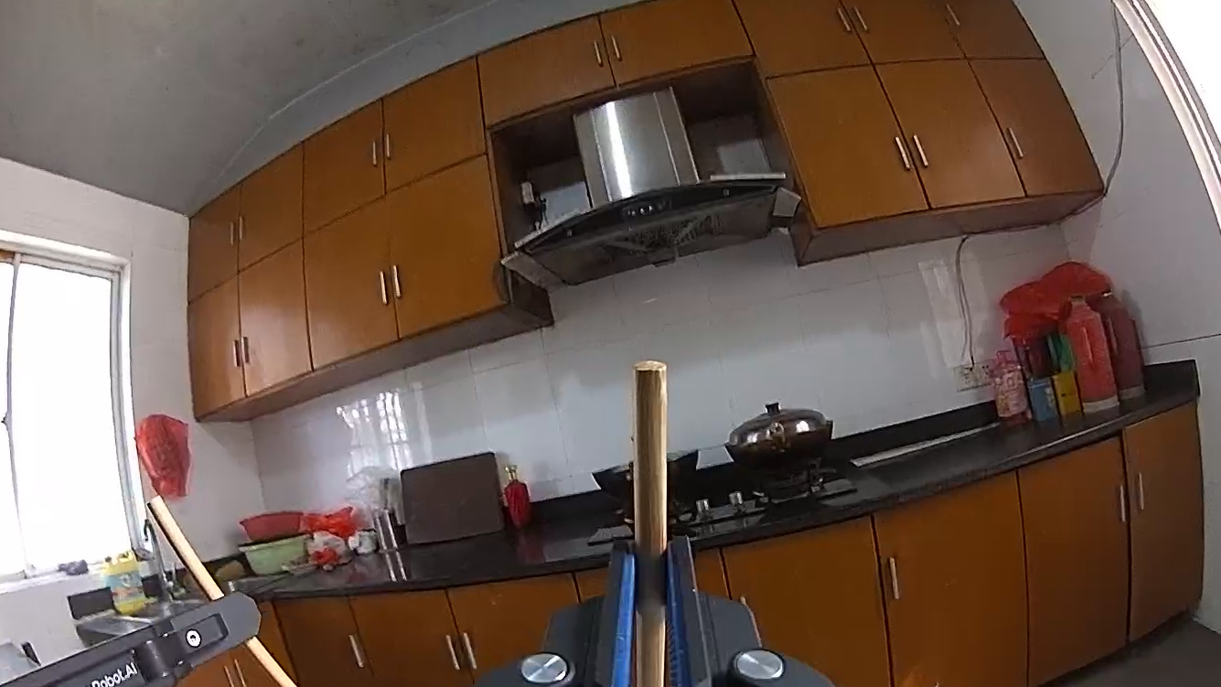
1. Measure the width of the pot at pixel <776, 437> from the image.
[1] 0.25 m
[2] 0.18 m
2
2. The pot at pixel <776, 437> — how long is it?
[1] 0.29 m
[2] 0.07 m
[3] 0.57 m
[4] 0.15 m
1
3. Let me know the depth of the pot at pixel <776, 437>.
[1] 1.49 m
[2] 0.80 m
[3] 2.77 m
1
